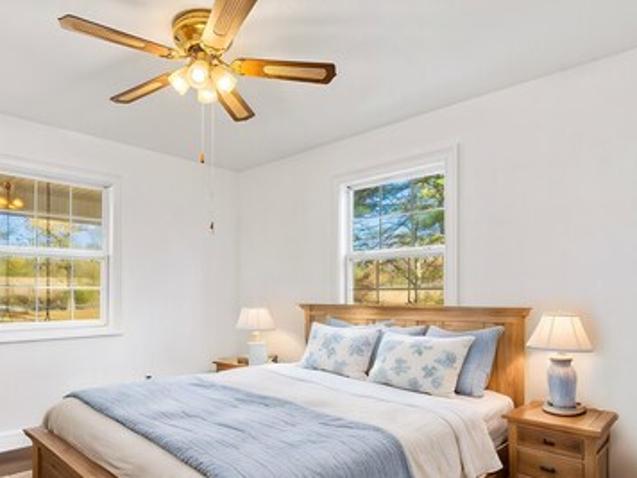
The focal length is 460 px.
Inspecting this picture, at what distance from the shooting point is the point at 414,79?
3.10 metres

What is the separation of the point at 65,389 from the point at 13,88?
230 centimetres

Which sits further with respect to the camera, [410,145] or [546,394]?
[410,145]

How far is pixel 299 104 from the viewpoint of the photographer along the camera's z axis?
11.1ft

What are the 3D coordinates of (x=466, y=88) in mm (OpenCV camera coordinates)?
(923, -950, 3274)

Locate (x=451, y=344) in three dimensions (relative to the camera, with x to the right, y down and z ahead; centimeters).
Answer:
(79, 66, 289)

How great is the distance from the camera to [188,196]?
4.58 meters

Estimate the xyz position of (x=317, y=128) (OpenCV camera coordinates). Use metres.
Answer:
(-0.04, -0.87, 3.87)

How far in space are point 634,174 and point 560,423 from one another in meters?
1.41

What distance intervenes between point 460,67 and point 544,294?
1463 mm

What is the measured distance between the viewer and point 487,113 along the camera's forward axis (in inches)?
133

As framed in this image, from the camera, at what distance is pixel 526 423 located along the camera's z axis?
2542 millimetres

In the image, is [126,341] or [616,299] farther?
[126,341]

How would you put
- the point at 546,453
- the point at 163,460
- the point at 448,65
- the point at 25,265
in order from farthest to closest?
the point at 25,265
the point at 448,65
the point at 546,453
the point at 163,460

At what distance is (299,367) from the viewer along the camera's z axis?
3.44 meters

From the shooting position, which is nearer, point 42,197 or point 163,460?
point 163,460

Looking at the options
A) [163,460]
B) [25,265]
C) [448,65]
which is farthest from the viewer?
[25,265]

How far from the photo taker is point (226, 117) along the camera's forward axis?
3577 millimetres

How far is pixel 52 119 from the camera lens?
3.44 meters

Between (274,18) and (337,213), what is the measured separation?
6.67 feet

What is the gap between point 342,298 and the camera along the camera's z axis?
4.06 m

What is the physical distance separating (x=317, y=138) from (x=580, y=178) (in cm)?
200

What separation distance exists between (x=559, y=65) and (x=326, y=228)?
1993 mm
